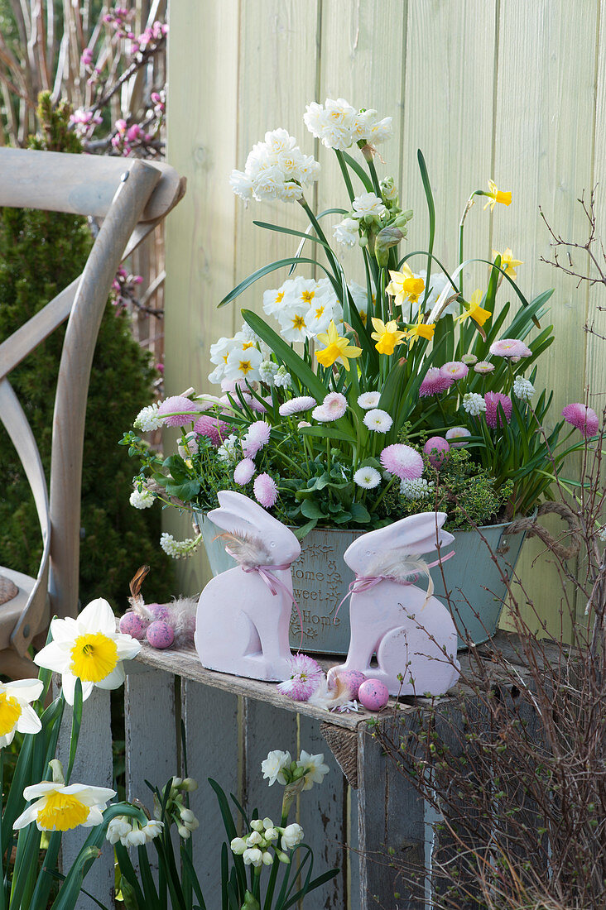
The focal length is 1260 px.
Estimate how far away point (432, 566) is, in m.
1.172
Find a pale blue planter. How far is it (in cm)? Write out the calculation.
Position in the image: (334, 581)
Opposite edges: (214, 572), (509, 575)
Span in pixels = sqrt((509 - 214)^2 + (575 - 572)^2) = 295 px
Physical span: about 28.1 cm
Depth = focal length * physical span / span in pixels = 1260 * 28.1 / 295 = 120.0 cm
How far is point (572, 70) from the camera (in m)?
1.327
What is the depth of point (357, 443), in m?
1.197
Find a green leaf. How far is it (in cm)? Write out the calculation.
Position in the image: (267, 272)
Opposite edges: (218, 304), (315, 260)
Span in pixels = sqrt((315 - 218)^2 + (304 - 260)^2) = 107 px
Physical span: about 10.8 cm
Depth = focal length * physical span / span in pixels = 1260 * 10.8 / 107 = 127.2 cm
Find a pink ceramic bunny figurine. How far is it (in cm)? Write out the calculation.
Position in the image: (249, 594)
Opposite edges: (243, 674), (252, 501)
Span in pixels = sqrt((252 - 243)^2 + (674 - 501)^2) = 173 px
Physical span: about 16.1 cm
Depth = focal length * physical span / span in pixels = 1260 * 16.1 / 173 = 117.3 cm
